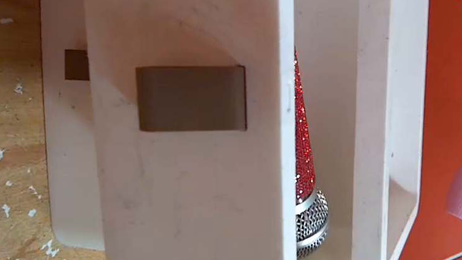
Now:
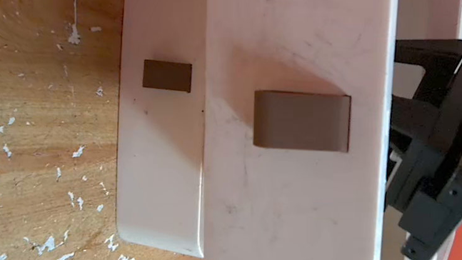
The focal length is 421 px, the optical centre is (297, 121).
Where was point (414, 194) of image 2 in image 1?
moved
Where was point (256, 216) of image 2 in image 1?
[158, 214]
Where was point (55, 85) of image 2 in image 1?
out of view
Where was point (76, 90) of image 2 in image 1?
out of view
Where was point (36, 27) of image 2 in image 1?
out of view
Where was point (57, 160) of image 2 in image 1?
out of view
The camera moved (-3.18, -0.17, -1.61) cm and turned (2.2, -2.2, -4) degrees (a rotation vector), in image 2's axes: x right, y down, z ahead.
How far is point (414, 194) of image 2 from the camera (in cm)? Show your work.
Match in image 1: it moved, so can't triangulate
Depth ≈ 20.1 cm
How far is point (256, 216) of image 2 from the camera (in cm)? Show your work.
Match in image 1: (158, 214)
Lens distortion: small, but non-square pixels can throw off triangulation
Depth ≈ 17.6 cm
